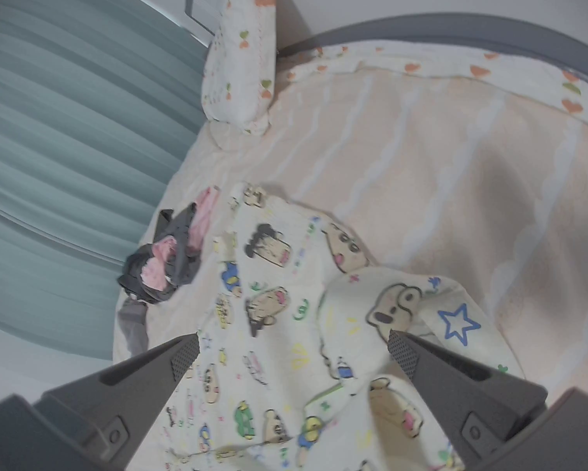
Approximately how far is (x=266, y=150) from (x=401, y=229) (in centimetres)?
29.2

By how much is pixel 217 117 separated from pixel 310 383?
0.78m

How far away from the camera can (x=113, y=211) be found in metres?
1.11

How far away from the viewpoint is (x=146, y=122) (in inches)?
38.81

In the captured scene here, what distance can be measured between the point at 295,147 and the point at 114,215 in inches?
59.90

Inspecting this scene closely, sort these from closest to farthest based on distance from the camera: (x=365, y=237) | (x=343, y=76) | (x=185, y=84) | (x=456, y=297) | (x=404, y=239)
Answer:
(x=456, y=297), (x=404, y=239), (x=365, y=237), (x=343, y=76), (x=185, y=84)

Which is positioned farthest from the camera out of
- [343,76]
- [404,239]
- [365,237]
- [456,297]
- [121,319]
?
[121,319]

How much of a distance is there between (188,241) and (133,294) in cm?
38.1

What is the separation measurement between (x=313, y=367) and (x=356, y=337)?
62mm

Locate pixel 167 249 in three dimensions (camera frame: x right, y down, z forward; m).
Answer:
(-0.279, 0.030, 0.397)

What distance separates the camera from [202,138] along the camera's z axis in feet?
2.52

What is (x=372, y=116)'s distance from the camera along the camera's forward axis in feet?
0.68

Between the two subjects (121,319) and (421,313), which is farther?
(121,319)

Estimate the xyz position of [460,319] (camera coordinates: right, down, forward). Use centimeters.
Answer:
(10.5, 5.2, 9.9)

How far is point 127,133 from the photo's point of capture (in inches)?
37.24

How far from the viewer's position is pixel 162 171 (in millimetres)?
1192

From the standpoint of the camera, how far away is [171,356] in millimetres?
65

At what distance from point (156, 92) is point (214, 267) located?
4.374 feet

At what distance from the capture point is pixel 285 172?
297mm

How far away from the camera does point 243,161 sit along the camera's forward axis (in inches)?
15.69

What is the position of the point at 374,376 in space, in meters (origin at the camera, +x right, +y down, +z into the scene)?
(0.049, 0.086, 0.103)

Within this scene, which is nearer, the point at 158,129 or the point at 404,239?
the point at 404,239

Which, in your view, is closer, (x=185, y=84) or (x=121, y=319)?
(x=121, y=319)
